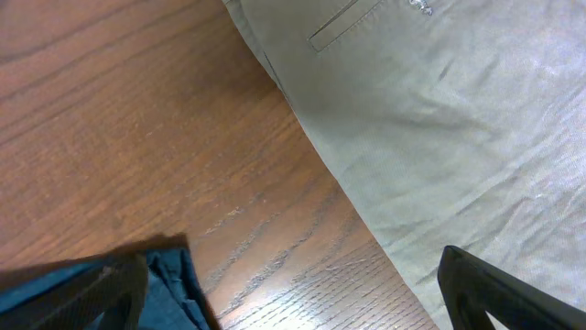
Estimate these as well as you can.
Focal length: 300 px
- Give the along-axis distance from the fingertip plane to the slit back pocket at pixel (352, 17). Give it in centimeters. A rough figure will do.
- Roughly 14 cm ahead of the tips.
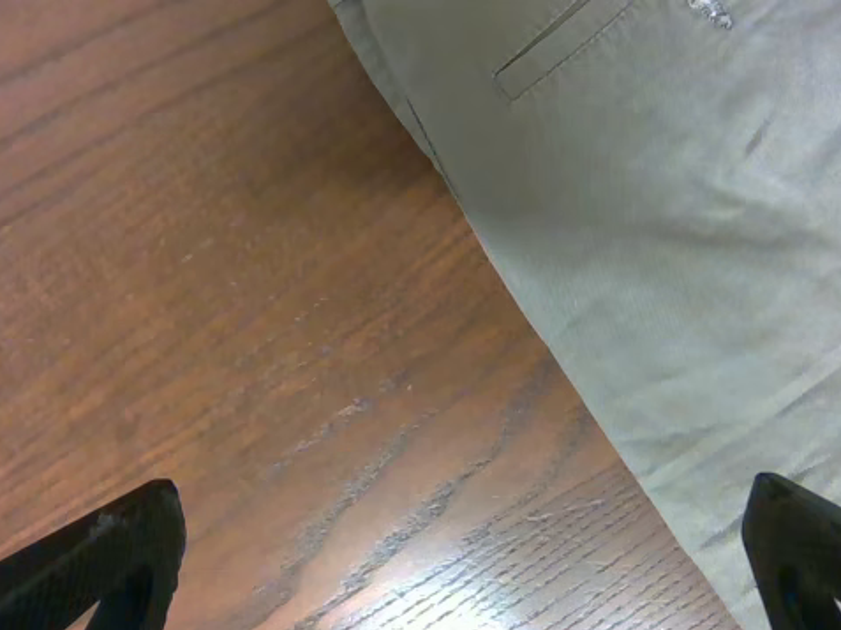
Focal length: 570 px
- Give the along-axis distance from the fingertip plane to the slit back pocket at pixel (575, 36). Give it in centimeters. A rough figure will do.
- Roughly 14 cm ahead of the tips.
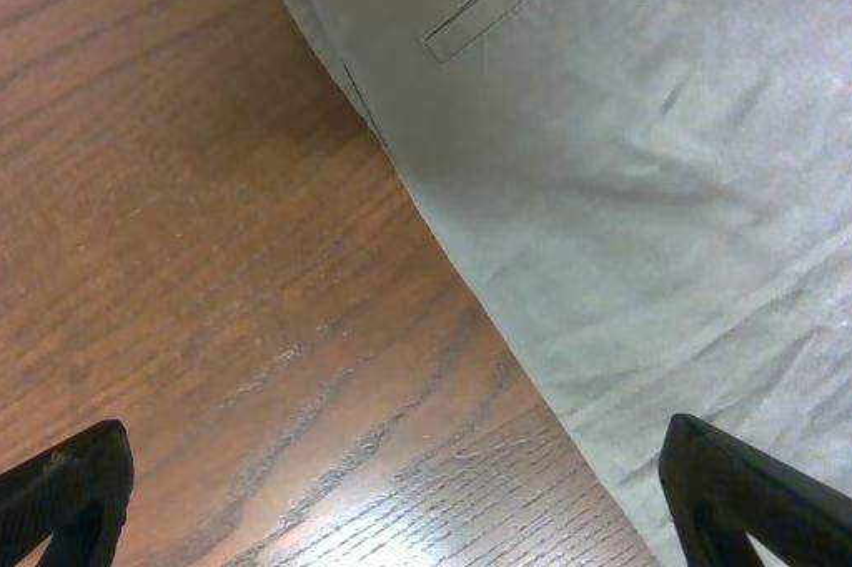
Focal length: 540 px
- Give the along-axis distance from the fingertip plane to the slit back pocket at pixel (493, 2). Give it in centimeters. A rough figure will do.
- Roughly 14 cm ahead of the tips.
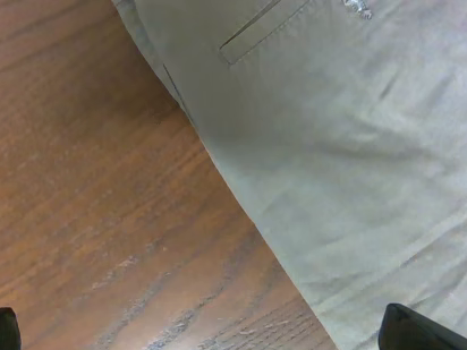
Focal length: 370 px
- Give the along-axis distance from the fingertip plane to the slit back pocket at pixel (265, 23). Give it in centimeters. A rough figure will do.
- Roughly 14 cm ahead of the tips.
